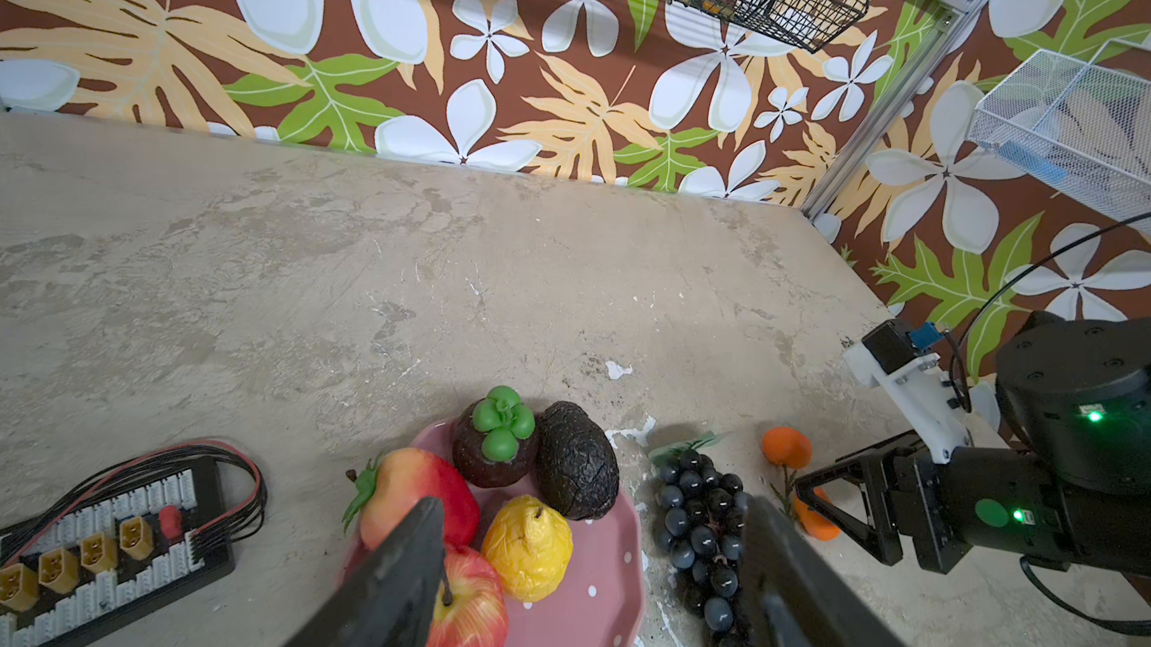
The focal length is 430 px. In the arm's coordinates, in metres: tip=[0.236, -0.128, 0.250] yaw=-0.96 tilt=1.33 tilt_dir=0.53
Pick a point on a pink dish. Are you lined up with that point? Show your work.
Pink dish: at (577, 628)
Where the gripper would land if it went straight down: below the picture
Error right in the picture ≈ 0.069 m
Error up in the picture ≈ 0.032 m
Picture right, in the arm's axes = (cos(yaw), sin(yaw)) = (cos(-0.96), sin(-0.96)) = (0.574, -0.819)
Picture up, in the arm's axes = (-sin(yaw), cos(yaw)) = (0.819, 0.574)
Move = error right × picture right + error up × picture up = 0.069 × (0.574, -0.819) + 0.032 × (0.819, 0.574) = (0.066, -0.038) m
New position = tip + move = (0.236, -0.128) + (0.066, -0.038) = (0.302, -0.166) m
Length of the move = √(0.066² + (-0.038)²) = 0.076 m
Lined up (within 0.02 m)? 0.076 ≥ 0.02, so no
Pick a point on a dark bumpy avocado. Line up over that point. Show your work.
Dark bumpy avocado: at (577, 474)
Where the gripper would land if it went straight down: below the picture
Error right in the picture ≈ 0.050 m
Error up in the picture ≈ 0.101 m
Picture right, in the arm's axes = (cos(yaw), sin(yaw)) = (cos(-0.96), sin(-0.96)) = (0.574, -0.819)
Picture up, in the arm's axes = (-sin(yaw), cos(yaw)) = (0.819, 0.574)
Move = error right × picture right + error up × picture up = 0.050 × (0.574, -0.819) + 0.101 × (0.819, 0.574) = (0.111, 0.017) m
New position = tip + move = (0.236, -0.128) + (0.111, 0.017) = (0.347, -0.111) m
Length of the move = √(0.111² + 0.017²) = 0.112 m
Lined up before the move (within 0.02 m)? 0.112 ≥ 0.02, so no
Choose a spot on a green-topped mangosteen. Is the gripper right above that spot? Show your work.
Green-topped mangosteen: at (496, 437)
Where the gripper would land if it went straight down: below the picture
Error right in the picture ≈ -0.008 m
Error up in the picture ≈ 0.112 m
Picture right, in the arm's axes = (cos(yaw), sin(yaw)) = (cos(-0.96), sin(-0.96)) = (0.574, -0.819)
Picture up, in the arm's axes = (-sin(yaw), cos(yaw)) = (0.819, 0.574)
Move = error right × picture right + error up × picture up = -0.008 × (0.574, -0.819) + 0.112 × (0.819, 0.574) = (0.087, 0.071) m
New position = tip + move = (0.236, -0.128) + (0.087, 0.071) = (0.323, -0.057) m
Length of the move = √(0.087² + 0.071²) = 0.112 m
Lined up (within 0.02 m)? 0.112 ≥ 0.02, so no
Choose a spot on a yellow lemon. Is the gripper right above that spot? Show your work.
Yellow lemon: at (526, 546)
Where the gripper would land if it went straight down: below the picture
Error right in the picture ≈ 0.020 m
Error up in the picture ≈ 0.057 m
Picture right, in the arm's axes = (cos(yaw), sin(yaw)) = (cos(-0.96), sin(-0.96)) = (0.574, -0.819)
Picture up, in the arm's axes = (-sin(yaw), cos(yaw)) = (0.819, 0.574)
Move = error right × picture right + error up × picture up = 0.020 × (0.574, -0.819) + 0.057 × (0.819, 0.574) = (0.058, 0.016) m
New position = tip + move = (0.236, -0.128) + (0.058, 0.016) = (0.294, -0.112) m
Length of the move = √(0.058² + 0.016²) = 0.060 m
Lined up (within 0.02 m)? 0.060 ≥ 0.02, so no
